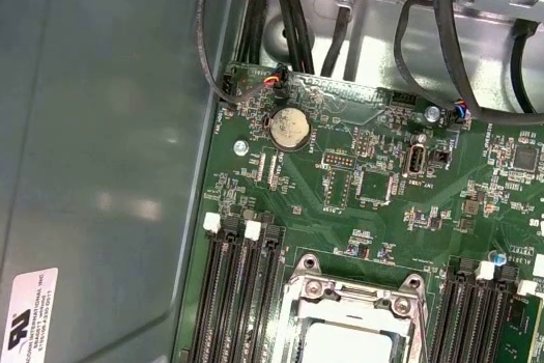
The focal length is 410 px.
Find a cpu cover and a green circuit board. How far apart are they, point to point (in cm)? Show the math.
Cpu cover: pixel (353, 287), depth ≈ 21.0 cm
Green circuit board: pixel (390, 185), depth ≈ 21.3 cm
Gap in the image plane ≈ 5.6 cm
Depth gap = 21.3 - 21.0 = 0.3 cm
Total distance = sqrt(gap in the image plane^2 + depth gap^2) = sqrt(5.6^2 + 0.3^2) = 5.6 cm
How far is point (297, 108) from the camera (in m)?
0.208
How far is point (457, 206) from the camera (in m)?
0.213
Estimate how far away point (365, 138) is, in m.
0.213
